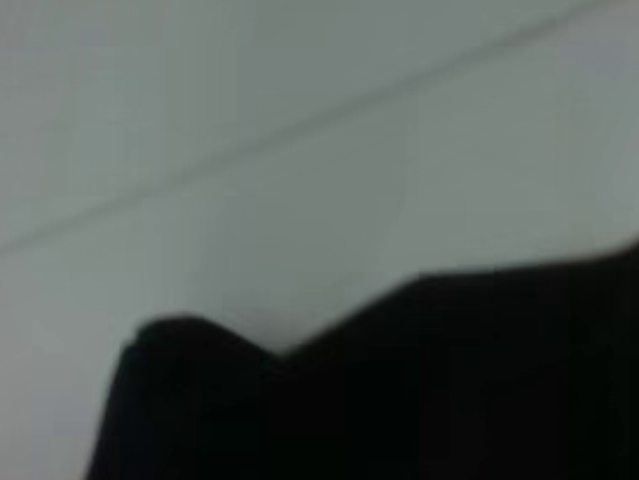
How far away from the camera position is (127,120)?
0.698 m

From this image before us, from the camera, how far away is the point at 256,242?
54.1 centimetres

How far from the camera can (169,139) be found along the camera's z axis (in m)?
0.651

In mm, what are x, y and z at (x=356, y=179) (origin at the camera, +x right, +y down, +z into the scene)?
(14, -22, 512)

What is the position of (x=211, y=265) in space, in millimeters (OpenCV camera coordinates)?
(-42, 10, 558)

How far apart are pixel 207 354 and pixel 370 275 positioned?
0.205ft

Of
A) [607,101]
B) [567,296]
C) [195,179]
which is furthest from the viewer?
[195,179]

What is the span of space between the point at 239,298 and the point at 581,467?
0.221 metres

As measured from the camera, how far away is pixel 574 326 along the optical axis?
35.3 centimetres

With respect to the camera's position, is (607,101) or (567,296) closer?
(567,296)

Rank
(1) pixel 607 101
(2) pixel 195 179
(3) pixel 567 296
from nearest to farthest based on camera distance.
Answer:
(3) pixel 567 296 < (1) pixel 607 101 < (2) pixel 195 179

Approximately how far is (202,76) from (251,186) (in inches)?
4.35

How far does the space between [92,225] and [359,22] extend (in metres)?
0.173

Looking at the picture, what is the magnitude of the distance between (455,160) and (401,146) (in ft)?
0.113

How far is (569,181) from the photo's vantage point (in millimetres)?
423

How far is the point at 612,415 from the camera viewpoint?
0.332m

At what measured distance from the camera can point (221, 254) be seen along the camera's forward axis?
1.828 ft

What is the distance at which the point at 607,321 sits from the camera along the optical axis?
347mm

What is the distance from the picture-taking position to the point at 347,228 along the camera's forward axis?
1.640ft

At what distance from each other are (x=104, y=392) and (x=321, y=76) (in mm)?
155

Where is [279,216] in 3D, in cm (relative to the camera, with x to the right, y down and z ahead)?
(-1.5, -0.9, 54.0)
